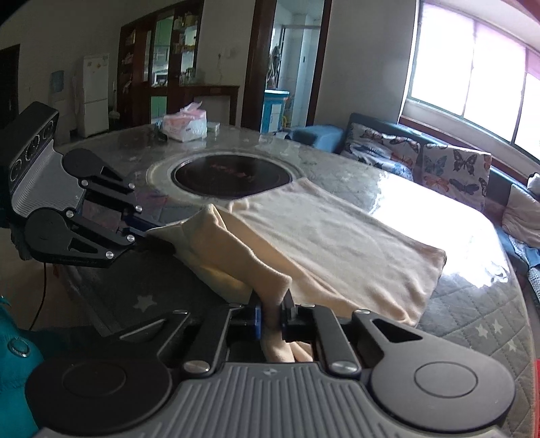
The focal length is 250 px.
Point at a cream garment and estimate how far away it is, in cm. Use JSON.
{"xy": [337, 242], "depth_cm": 31.0}
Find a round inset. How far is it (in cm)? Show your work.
Location: (233, 175)
Edges: (171, 177), (292, 177)
Span in pixels = 292 - 171 = 121 px
Actual span ≈ 23.7 cm
Distance = focal length × actual span / span in pixels = 250 × 23.7 / 121 = 49.0 cm
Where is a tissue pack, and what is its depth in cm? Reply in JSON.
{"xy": [185, 125], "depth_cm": 61.3}
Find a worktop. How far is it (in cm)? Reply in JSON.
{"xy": [472, 310], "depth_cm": 23.1}
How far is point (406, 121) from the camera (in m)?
1.972
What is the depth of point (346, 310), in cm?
20.9
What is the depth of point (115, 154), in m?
0.519
